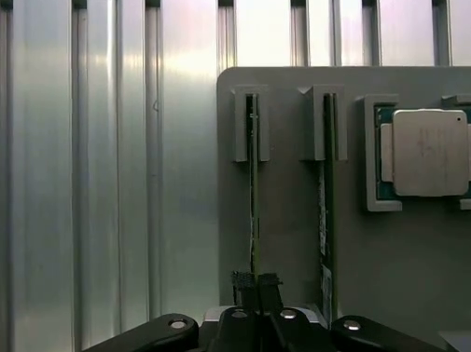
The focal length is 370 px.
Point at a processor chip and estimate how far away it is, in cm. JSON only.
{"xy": [430, 154], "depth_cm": 17.8}
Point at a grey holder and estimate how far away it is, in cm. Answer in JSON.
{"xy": [285, 228], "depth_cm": 18.7}
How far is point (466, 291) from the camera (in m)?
0.190
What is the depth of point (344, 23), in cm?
20.2
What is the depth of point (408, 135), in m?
0.178
